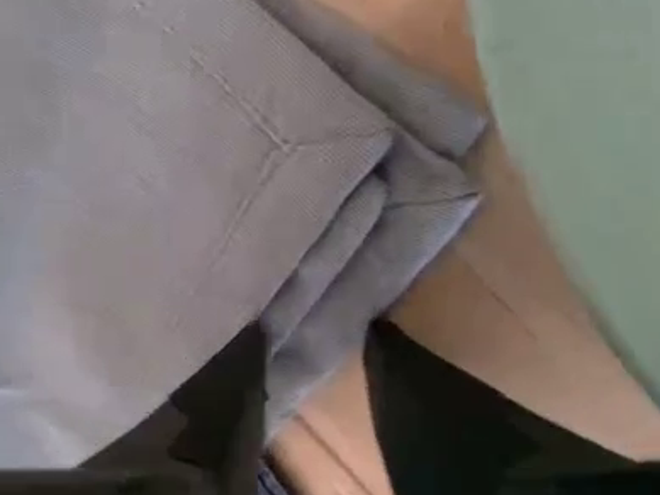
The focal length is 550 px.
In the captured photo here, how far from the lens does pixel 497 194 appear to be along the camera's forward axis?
3.11 inches

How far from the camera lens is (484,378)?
91mm

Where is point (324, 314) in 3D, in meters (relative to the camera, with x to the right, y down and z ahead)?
(-0.001, 0.011, 0.094)

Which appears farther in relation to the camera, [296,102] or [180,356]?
[180,356]

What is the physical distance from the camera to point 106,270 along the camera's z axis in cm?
10.5

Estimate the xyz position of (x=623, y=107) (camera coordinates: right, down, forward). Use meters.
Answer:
(0.036, -0.017, 0.073)

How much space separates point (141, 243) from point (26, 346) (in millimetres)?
45

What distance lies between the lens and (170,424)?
6.4 centimetres

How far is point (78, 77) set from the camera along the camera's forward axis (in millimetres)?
96

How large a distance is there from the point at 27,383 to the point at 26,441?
0.060ft

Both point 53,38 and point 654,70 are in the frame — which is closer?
point 654,70

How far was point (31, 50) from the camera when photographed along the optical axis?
0.10m

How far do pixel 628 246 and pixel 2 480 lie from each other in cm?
7.7

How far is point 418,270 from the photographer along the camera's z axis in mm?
85

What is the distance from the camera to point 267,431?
0.11m

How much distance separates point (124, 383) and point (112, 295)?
20 mm

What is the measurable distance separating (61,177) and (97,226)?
12 mm

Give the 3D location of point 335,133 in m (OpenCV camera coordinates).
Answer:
(0.001, -0.017, 0.083)

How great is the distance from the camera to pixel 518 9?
73 millimetres

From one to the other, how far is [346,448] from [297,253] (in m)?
0.04
